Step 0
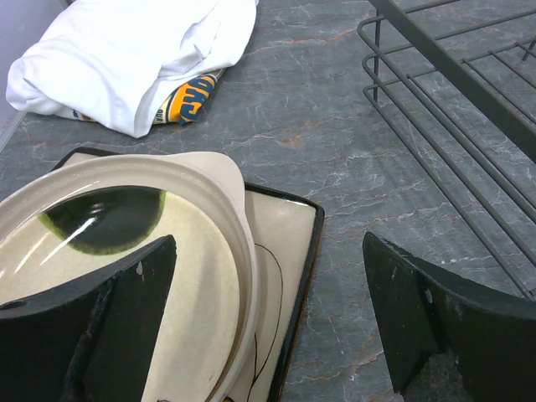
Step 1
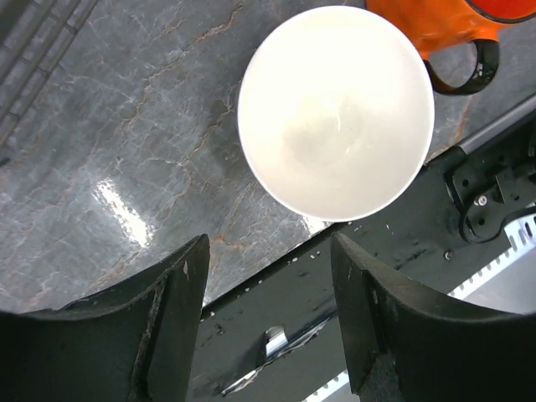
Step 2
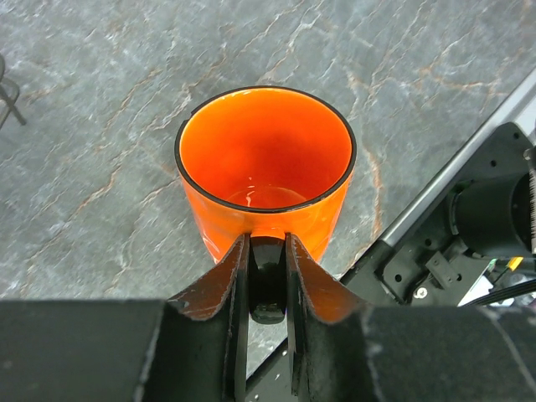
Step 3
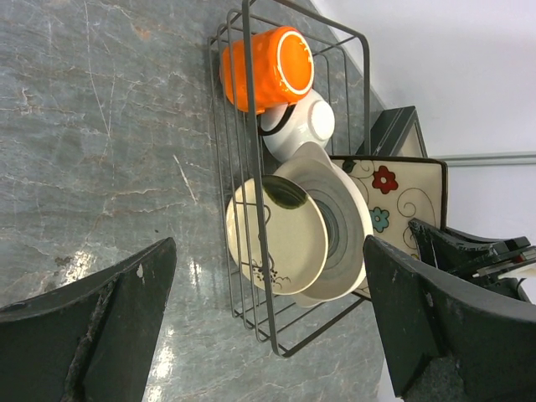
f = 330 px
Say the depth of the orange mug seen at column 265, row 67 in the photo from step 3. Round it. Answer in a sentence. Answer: In camera coordinates, the orange mug seen at column 265, row 67 in the photo from step 3 has a depth of 35 cm.
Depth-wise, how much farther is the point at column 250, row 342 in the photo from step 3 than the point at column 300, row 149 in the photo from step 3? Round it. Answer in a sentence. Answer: Subtracting the depth of the point at column 300, row 149 in the photo from step 3 from that of the point at column 250, row 342 in the photo from step 3 gives 9 cm.
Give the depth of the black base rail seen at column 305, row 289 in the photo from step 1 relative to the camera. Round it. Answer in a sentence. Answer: The range from the camera to the black base rail seen at column 305, row 289 in the photo from step 1 is 27 cm.
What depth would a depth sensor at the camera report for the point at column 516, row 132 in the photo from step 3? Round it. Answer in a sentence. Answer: The distance from the camera to the point at column 516, row 132 in the photo from step 3 is 80 cm.
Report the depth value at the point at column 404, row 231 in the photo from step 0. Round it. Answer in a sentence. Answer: By my estimate, the point at column 404, row 231 in the photo from step 0 is 23 cm from the camera.
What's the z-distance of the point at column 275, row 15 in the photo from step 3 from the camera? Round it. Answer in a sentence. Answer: The point at column 275, row 15 in the photo from step 3 has a depth from the camera of 50 cm.
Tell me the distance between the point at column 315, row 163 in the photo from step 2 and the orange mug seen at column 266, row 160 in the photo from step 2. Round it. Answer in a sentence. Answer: From the point at column 315, row 163 in the photo from step 2 to the orange mug seen at column 266, row 160 in the photo from step 2 it is 3 cm.
